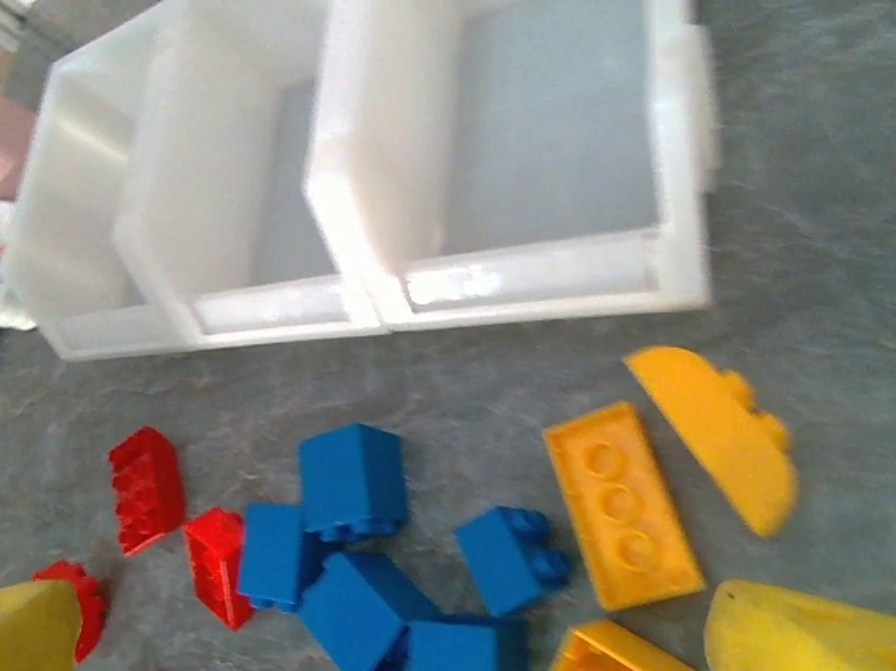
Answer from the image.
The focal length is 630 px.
If I put my fingers on the left side of the orange lego at [738, 442], from the camera's view, are they between the orange lego at [738, 442] and the blue brick at [515, 566]? Yes.
To move the view from the blue brick at [515, 566] over to the orange lego at [738, 442], should the camera pan left or right? Right.
If this photo were flipped vertically, which side would the yellow lego at [638, 558] be on, right or left? Right.
If the picture loses rows of pixels from its bottom, does the orange lego at [738, 442] outlast the yellow lego at [638, 558]? Yes.
Sweeping your eyes across from the right edge, would the yellow lego at [638, 558] be seen before or after the midpoint? Before.
